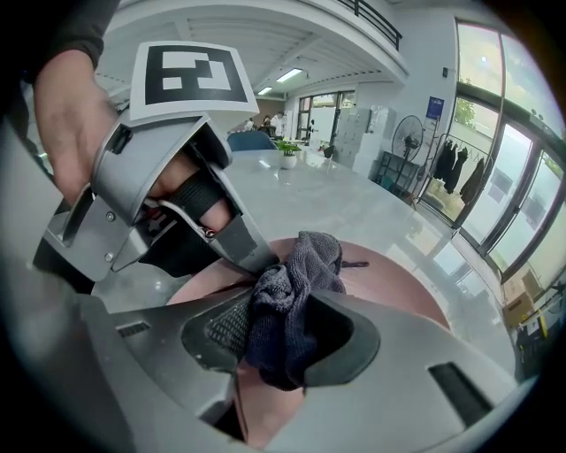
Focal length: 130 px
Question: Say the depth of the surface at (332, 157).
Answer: 138.1 inches

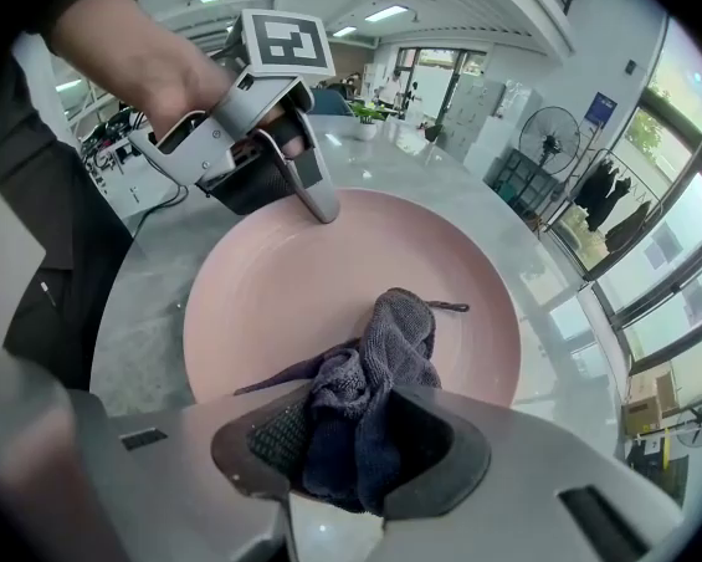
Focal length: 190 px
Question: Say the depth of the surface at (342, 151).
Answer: 14.1 inches

